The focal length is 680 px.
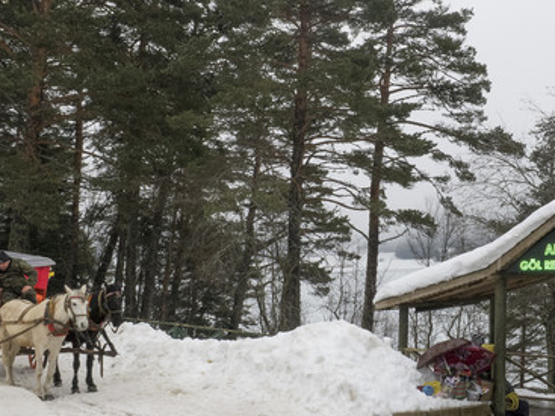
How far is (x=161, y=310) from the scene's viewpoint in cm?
3182

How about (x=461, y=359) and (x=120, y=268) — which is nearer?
(x=461, y=359)

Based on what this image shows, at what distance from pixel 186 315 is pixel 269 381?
21.3m

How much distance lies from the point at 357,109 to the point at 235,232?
5690 mm

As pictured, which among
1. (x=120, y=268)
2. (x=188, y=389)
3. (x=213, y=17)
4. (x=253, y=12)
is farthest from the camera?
(x=120, y=268)

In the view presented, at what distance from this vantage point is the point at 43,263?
1307 cm

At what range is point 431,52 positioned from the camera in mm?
24760

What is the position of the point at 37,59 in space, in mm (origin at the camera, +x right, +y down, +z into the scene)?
(-7554, -4718, 22653)

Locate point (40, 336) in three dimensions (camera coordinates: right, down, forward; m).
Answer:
(-3.61, 1.98, 10.97)

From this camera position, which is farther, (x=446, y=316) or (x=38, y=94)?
(x=446, y=316)

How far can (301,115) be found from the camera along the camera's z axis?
22.5m

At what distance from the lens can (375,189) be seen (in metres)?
24.8

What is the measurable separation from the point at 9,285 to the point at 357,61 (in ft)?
47.9

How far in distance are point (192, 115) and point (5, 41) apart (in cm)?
663

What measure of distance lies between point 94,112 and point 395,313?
32.4 m

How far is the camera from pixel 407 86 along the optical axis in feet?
82.3

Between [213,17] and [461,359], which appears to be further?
[213,17]

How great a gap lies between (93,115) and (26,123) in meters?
2.32

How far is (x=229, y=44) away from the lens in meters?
22.3

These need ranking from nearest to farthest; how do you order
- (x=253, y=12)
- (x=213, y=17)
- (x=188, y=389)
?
(x=188, y=389), (x=253, y=12), (x=213, y=17)

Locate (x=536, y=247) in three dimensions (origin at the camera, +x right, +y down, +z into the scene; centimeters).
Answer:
(447, 68, 1132)

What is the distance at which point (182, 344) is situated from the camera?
13.6m

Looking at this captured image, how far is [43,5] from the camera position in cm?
2284
